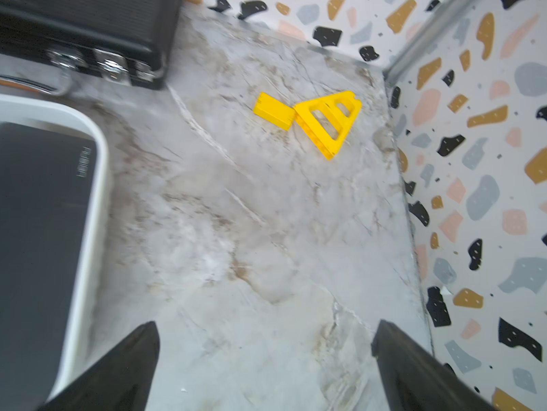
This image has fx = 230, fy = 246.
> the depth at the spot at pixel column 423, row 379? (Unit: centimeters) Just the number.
7
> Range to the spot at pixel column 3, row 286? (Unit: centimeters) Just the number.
16
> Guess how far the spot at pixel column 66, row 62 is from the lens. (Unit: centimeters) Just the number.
25
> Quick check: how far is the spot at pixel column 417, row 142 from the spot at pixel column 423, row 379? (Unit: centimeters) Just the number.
48
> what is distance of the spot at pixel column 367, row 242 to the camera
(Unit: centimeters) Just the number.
35
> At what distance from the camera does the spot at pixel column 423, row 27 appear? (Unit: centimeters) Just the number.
43
